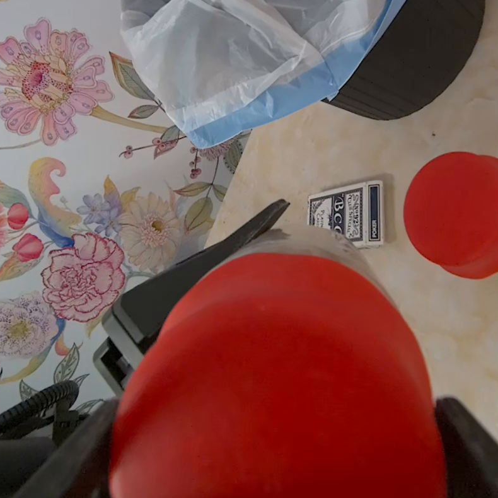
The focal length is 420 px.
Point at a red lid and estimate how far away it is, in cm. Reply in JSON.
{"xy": [467, 209], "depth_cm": 24.5}
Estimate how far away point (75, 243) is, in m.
0.678
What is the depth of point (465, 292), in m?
0.365
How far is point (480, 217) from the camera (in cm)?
24.0
